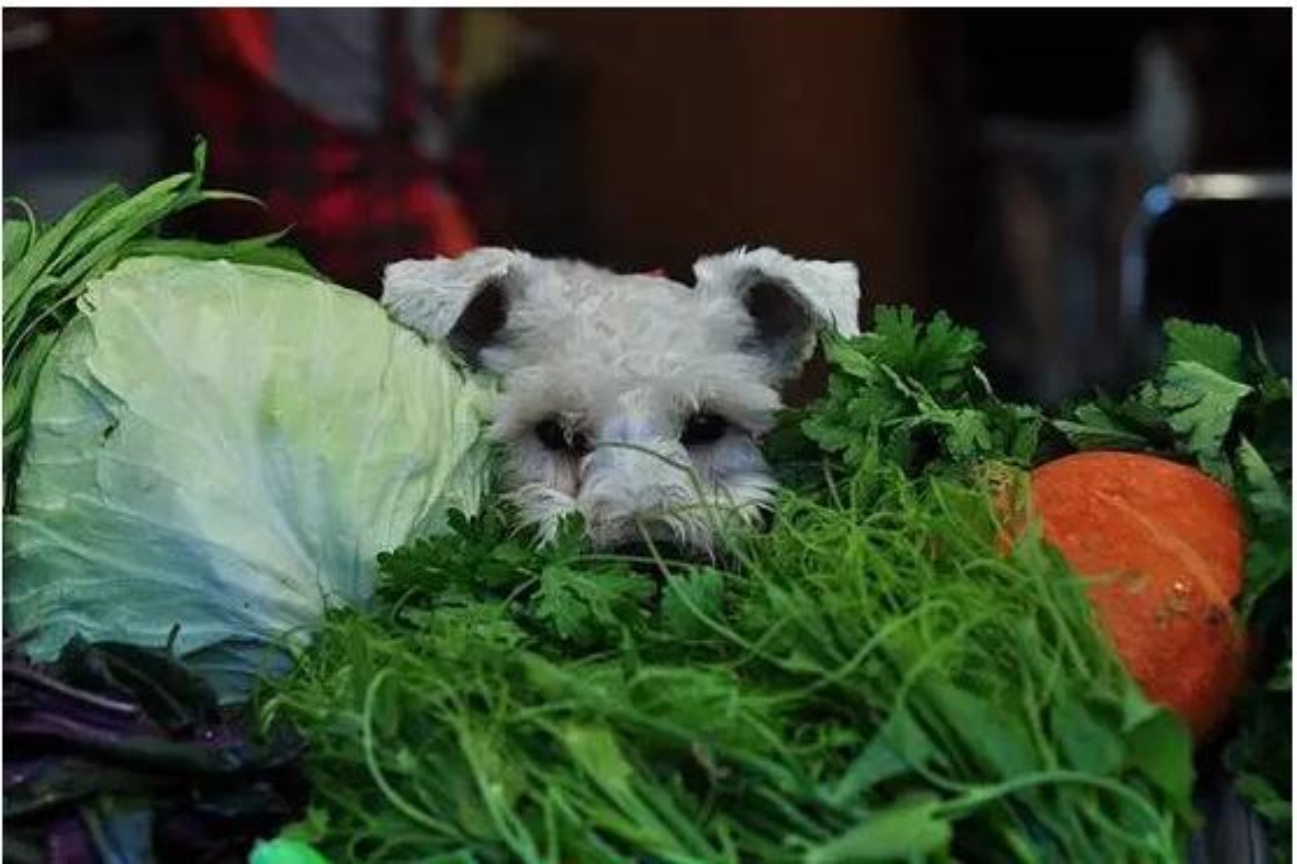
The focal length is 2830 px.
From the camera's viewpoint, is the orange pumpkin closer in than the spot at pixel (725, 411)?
yes
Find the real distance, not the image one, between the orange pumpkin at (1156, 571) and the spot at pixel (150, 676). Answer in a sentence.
A string stretched from the orange pumpkin at (1156, 571) to the spot at pixel (150, 676) would measure 45 cm.
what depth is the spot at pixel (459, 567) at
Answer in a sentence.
Measured from the camera, the spot at pixel (459, 567) is 133 cm away.
